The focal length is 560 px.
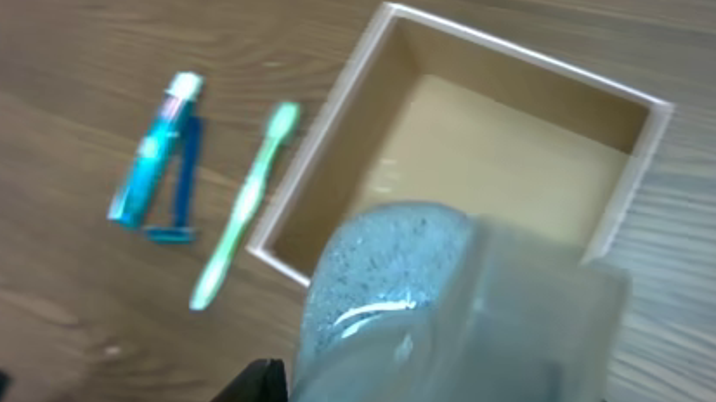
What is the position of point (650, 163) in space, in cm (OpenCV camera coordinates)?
(21.2, -2.7, 38.8)

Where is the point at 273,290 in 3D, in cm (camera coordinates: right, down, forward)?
(-6.7, 7.2, 46.1)

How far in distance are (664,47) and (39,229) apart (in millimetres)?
569

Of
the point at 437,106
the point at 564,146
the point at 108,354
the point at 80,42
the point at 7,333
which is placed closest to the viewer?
the point at 564,146

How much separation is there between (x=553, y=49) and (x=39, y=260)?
49.5cm

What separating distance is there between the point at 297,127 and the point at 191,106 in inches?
4.31

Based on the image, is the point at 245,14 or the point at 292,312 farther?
the point at 245,14

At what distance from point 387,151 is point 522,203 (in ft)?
0.381

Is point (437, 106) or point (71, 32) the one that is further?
point (71, 32)

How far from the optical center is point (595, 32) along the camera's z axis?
16.64 inches

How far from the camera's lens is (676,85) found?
394 mm

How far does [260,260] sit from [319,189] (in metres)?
0.109

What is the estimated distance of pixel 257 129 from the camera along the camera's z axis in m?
0.501

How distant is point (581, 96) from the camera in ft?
1.131

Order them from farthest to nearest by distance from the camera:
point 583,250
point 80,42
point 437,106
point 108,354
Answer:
1. point 80,42
2. point 108,354
3. point 437,106
4. point 583,250

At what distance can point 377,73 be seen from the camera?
389 mm

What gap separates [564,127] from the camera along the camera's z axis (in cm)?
41.1

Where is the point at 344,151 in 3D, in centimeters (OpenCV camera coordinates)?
(-0.9, -3.5, 40.1)

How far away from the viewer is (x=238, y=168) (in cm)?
49.8

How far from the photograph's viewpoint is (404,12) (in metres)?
0.366

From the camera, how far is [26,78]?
607mm

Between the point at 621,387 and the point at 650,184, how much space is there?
0.142 metres

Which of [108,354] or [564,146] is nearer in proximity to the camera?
[564,146]
